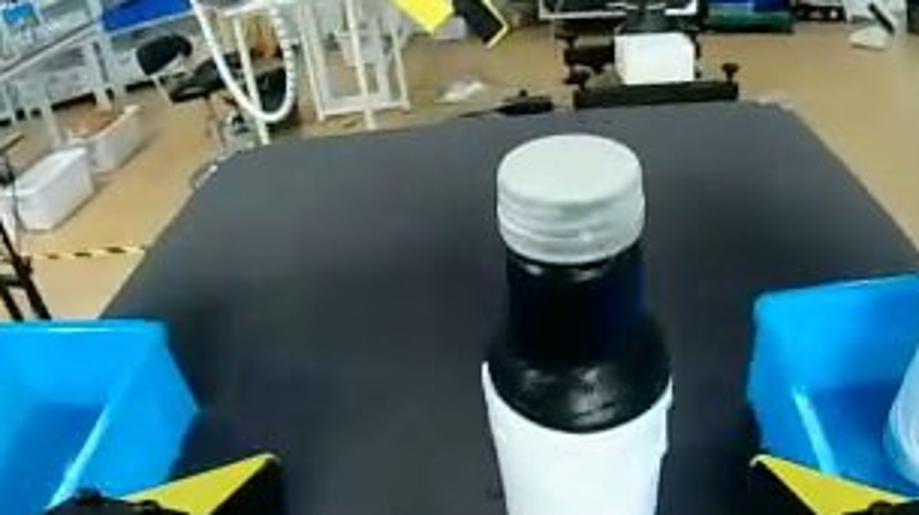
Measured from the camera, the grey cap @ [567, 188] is 163 mm away.
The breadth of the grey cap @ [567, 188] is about 38 mm.
